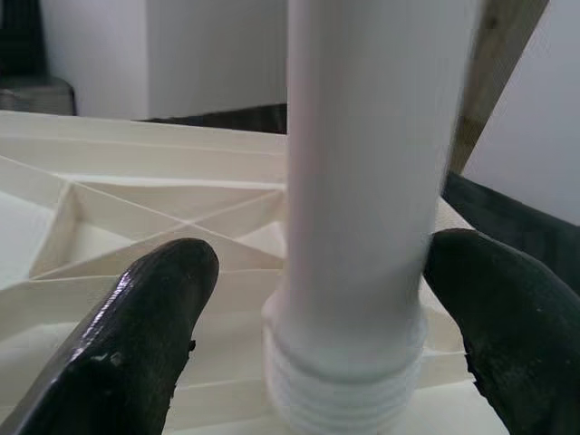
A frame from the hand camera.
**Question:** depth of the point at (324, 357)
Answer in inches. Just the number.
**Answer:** 3.6

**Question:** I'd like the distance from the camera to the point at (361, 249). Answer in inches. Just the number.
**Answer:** 3.2

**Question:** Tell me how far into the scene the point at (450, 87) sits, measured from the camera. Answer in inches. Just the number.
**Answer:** 2.8

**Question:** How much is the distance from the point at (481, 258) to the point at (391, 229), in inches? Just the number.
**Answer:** 0.8

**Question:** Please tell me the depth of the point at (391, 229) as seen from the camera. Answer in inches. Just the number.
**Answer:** 3.1

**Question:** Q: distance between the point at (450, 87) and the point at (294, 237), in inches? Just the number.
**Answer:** 1.8

